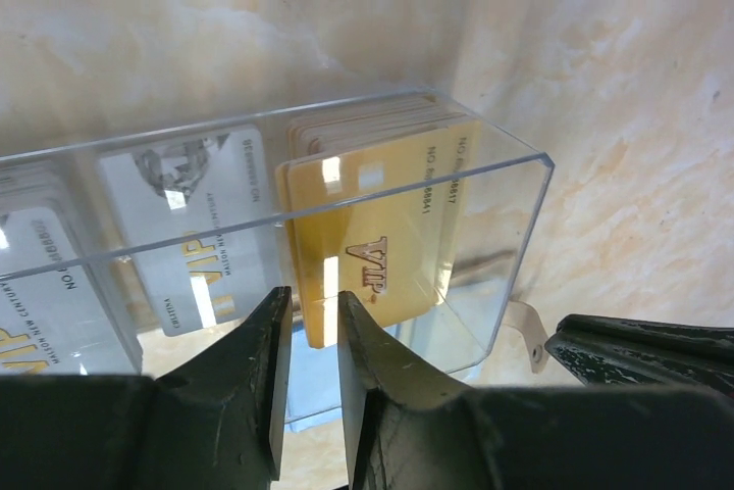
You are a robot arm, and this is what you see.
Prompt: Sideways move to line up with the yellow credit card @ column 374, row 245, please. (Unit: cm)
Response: right: 2.2

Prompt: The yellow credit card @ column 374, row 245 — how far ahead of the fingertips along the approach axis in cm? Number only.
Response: 1.8

